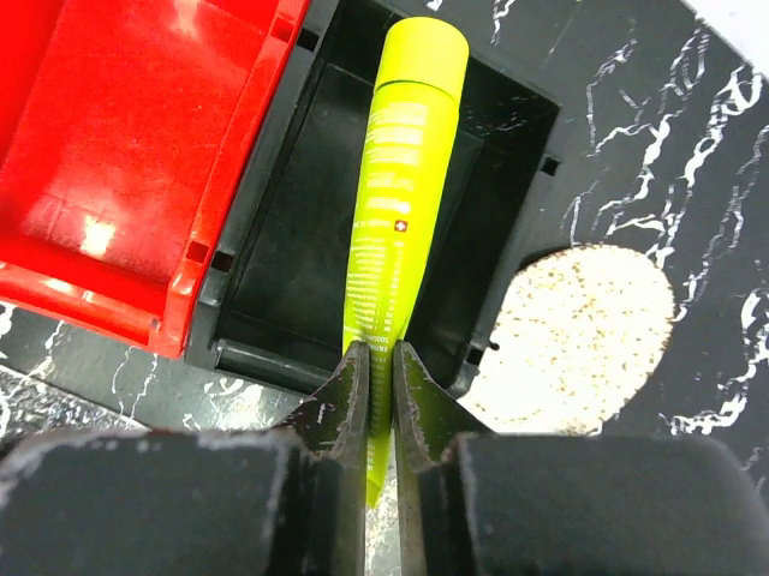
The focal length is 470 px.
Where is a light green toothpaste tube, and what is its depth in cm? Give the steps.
Location: (421, 78)
Endpoints: (350, 253), (424, 266)
Size in the image = √((424 - 350)² + (266 - 253)²) = 75 px
Actual size ≈ 2.4 cm
Depth = focal length · actual size / size in the image = 470 · 2.4 / 75 = 15.0 cm
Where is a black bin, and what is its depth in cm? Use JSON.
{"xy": [266, 324], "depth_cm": 25.4}
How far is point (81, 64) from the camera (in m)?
0.225
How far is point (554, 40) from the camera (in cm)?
28.0
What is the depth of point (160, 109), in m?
0.236
